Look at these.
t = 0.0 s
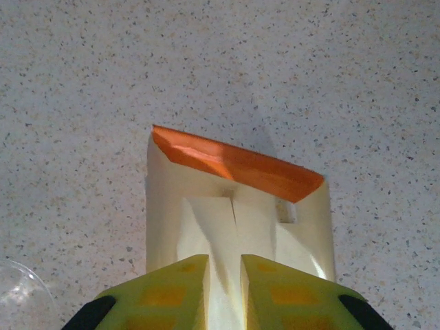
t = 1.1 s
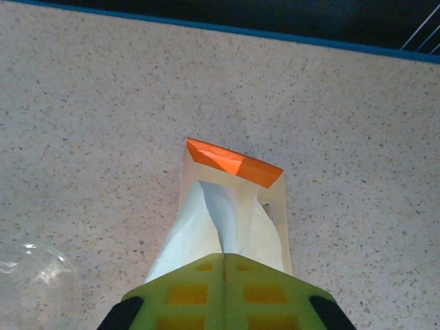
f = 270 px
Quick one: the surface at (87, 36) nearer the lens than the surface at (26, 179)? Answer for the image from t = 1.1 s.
no
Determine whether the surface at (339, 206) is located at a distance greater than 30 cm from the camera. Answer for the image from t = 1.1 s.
no
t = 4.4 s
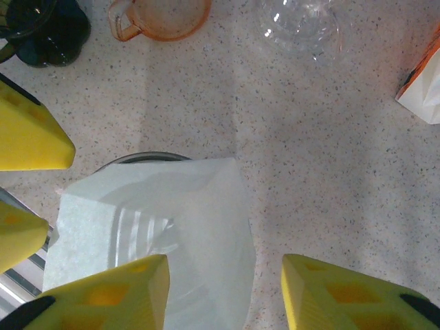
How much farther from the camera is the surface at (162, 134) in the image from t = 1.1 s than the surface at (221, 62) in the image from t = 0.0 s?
5.3 cm
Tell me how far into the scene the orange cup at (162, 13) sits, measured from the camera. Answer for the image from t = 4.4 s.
32.6 cm
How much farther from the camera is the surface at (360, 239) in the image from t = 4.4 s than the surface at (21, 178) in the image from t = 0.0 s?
10.9 cm
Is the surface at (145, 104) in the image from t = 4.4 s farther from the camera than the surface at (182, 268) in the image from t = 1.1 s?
yes
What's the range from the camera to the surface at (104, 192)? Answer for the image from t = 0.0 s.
20.7 cm
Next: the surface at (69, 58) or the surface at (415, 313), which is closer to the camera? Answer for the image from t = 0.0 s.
the surface at (415, 313)
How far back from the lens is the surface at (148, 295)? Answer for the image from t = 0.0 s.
6.8 cm
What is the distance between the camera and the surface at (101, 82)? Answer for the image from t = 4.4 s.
32.2 cm
